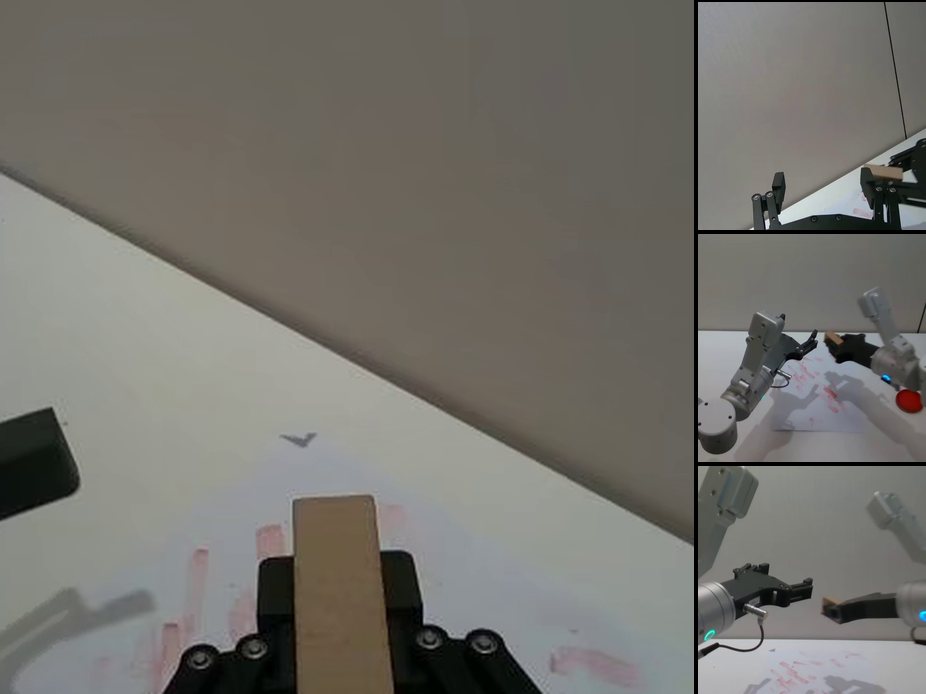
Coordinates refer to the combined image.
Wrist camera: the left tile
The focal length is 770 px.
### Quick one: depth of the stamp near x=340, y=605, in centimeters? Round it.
Close to 14 centimeters.

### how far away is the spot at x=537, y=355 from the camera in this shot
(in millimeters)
Estimated at 383 millimeters.

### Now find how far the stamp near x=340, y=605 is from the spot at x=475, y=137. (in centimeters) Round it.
About 26 centimeters apart.

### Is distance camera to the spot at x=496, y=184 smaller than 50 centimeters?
Yes.

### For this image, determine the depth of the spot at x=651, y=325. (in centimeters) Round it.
Maybe 34 centimeters.

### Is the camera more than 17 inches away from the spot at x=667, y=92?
No.

